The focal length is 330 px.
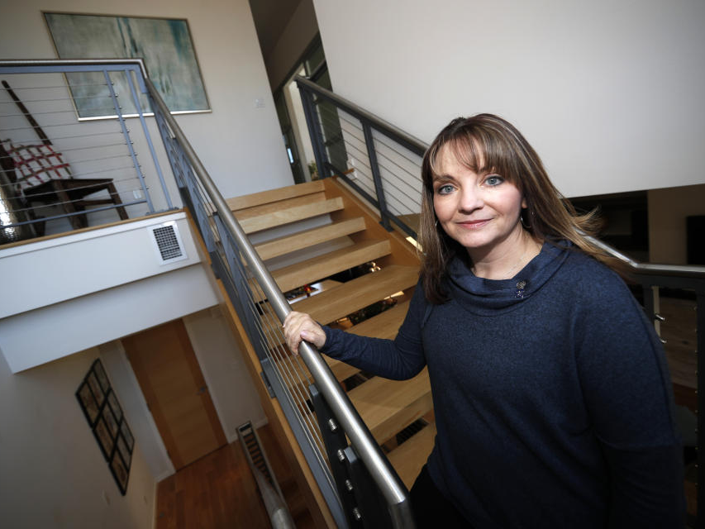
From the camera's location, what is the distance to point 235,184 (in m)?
4.00

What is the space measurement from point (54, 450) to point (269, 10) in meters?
6.48

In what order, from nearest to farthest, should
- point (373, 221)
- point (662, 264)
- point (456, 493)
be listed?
point (456, 493) → point (662, 264) → point (373, 221)

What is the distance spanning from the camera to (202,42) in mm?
3786

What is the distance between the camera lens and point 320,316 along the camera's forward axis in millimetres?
1922

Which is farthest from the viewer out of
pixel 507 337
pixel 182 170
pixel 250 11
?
pixel 250 11

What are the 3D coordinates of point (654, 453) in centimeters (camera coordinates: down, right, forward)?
(32, 52, 60)

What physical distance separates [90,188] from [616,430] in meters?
3.20

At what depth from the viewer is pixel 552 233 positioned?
0.79 metres

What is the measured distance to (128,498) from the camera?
344cm

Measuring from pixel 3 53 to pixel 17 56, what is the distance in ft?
0.32

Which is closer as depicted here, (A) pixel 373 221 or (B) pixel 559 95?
(B) pixel 559 95

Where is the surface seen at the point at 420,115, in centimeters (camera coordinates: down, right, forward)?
(-100, 45, 225)

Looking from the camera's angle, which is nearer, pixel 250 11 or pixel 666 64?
pixel 666 64

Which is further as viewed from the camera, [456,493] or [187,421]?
[187,421]

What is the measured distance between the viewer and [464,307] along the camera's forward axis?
83 cm

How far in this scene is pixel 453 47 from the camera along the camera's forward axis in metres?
1.94

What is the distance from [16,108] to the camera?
2.98 metres

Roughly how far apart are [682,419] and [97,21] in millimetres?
6212

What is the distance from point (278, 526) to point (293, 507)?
2.23m

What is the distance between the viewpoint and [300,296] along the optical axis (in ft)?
19.2

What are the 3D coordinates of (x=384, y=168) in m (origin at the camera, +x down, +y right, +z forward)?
(-0.75, 0.24, 2.62)

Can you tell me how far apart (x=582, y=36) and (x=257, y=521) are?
5371mm
